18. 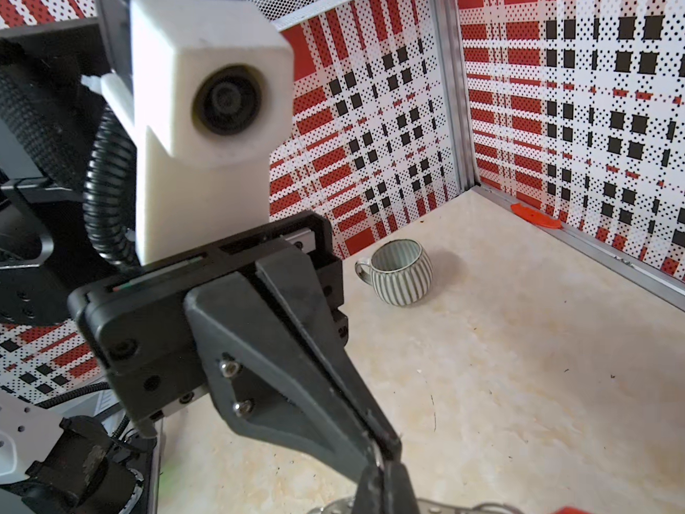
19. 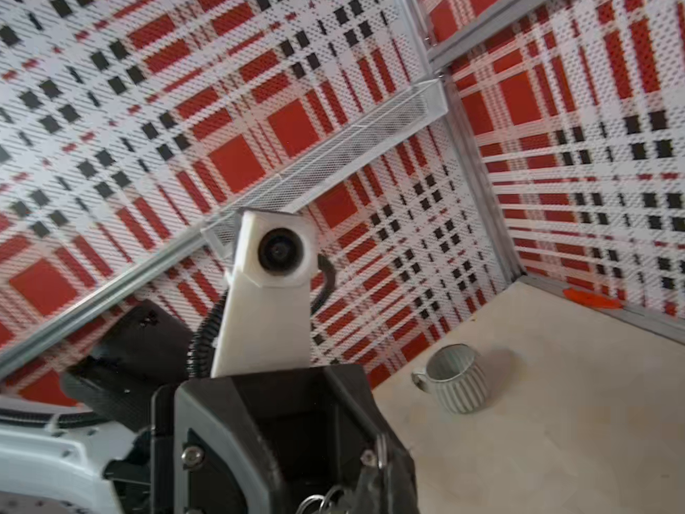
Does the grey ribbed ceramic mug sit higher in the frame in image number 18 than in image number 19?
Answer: Yes
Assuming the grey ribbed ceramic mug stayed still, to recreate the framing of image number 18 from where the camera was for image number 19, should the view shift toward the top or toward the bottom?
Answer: Toward the bottom
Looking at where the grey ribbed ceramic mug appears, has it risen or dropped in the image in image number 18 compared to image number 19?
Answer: Risen
